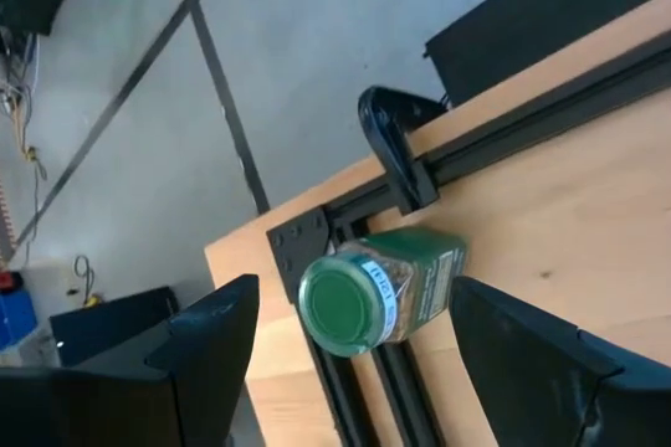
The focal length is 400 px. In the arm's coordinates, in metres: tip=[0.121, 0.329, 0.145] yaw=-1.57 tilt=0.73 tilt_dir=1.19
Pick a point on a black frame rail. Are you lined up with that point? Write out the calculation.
Black frame rail: at (665, 61)
Where the gripper would land, going straight down: (505, 240)
Error right in the image ≈ 0.064 m
Error up in the image ≈ 0.082 m
Image right, in the arm's axes = (cos(yaw), sin(yaw)) = (cos(-1.57), sin(-1.57)) = (0.001, -1.000)
Image up, in the arm's axes = (-sin(yaw), cos(yaw)) = (1.000, 0.001)
Move = error right × image right + error up × image up = 0.064 × (0.001, -1.000) + 0.082 × (1.000, 0.001) = (0.082, -0.064) m
New position = tip + move = (0.121, 0.329) + (0.082, -0.064) = (0.203, 0.265) m
Length of the move = √(0.082² + (-0.064)²) = 0.104 m
Lined up (within 0.02 m)? 0.104 ≥ 0.02, so no
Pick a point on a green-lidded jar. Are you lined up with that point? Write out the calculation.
Green-lidded jar: at (375, 286)
Where the gripper would land, going straight down: (505, 240)
Error right in the image ≈ -0.024 m
Error up in the image ≈ -0.010 m
Image right, in the arm's axes = (cos(yaw), sin(yaw)) = (cos(-1.57), sin(-1.57)) = (0.001, -1.000)
Image up, in the arm's axes = (-sin(yaw), cos(yaw)) = (1.000, 0.001)
Move = error right × image right + error up × image up = -0.024 × (0.001, -1.000) + (-0.010) × (1.000, 0.001) = (-0.010, 0.024) m
New position = tip + move = (0.121, 0.329) + (-0.010, 0.024) = (0.111, 0.353) m
Length of the move = √((-0.010)² + 0.024²) = 0.026 m
Lined up (within 0.02 m)? 0.026 ≥ 0.02, so no
